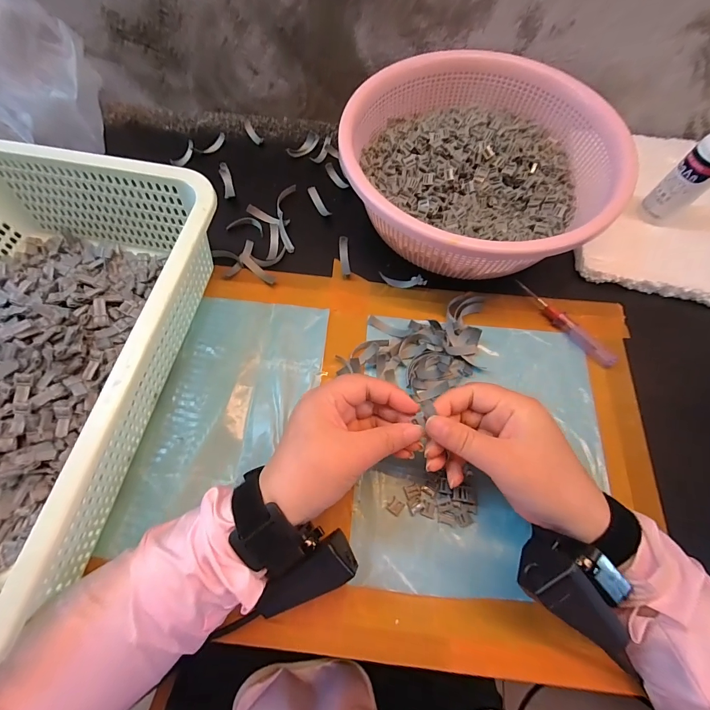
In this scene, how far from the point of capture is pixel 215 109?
1.621ft

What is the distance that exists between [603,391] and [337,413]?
0.275 m

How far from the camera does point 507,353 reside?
1.190ft

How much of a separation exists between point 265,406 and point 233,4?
44.3cm

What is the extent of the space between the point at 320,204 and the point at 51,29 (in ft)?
1.177

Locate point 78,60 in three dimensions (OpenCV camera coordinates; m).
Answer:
(-0.320, -0.340, 0.399)

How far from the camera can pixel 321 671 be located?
1.091 feet

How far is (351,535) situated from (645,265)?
0.415 meters

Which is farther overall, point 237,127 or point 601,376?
point 237,127

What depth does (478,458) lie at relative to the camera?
0.241m

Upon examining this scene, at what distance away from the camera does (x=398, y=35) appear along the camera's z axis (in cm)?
39.5

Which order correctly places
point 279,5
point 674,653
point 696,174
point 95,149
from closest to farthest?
point 674,653, point 696,174, point 279,5, point 95,149

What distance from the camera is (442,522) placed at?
0.985 ft

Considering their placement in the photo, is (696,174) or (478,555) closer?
(478,555)

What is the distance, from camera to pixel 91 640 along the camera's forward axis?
0.676ft

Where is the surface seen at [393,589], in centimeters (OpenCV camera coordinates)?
(3.0, 18.5, 28.3)

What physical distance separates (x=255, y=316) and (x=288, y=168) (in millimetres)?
219

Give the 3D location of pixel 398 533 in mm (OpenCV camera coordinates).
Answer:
(36, 148, 298)

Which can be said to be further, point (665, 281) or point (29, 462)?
point (665, 281)

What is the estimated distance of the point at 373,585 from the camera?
283mm

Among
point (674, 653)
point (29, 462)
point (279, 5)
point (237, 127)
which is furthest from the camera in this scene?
point (237, 127)

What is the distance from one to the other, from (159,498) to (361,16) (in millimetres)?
528

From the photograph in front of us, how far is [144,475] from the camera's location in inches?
12.09
